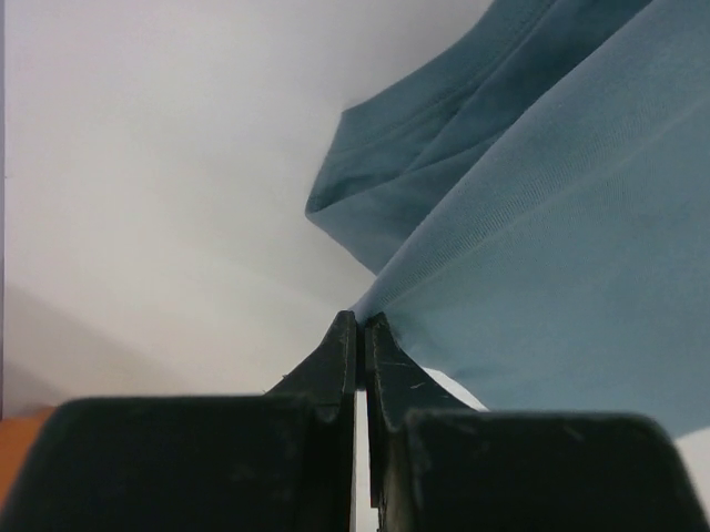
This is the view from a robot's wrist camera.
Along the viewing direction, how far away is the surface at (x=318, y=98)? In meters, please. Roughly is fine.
0.25

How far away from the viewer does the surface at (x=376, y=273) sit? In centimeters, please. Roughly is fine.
27

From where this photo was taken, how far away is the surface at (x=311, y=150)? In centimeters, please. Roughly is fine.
26

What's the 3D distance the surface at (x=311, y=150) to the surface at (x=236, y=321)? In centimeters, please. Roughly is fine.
13

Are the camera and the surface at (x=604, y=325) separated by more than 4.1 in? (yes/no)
yes

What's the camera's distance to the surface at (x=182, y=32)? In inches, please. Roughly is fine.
10

